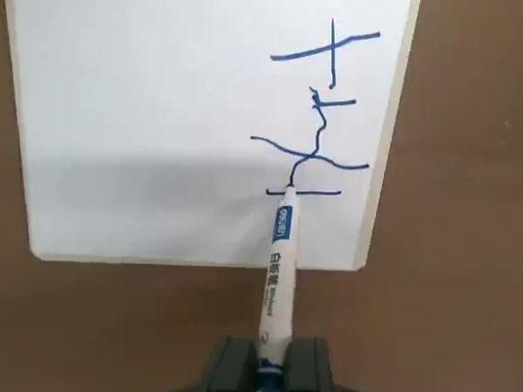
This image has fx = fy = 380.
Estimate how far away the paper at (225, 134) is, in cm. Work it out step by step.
Physical span ≈ 22.2 cm
Endpoints: (21, 134), (391, 134)
Span in pixels = 391 − 21 = 370 px
Distance from the camera = focal length × physical span ÷ span in pixels = 380 × 22.2 ÷ 370 = 22.8 cm
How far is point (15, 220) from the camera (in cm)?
22.4
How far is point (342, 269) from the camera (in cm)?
28.3
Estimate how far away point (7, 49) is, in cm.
19.5
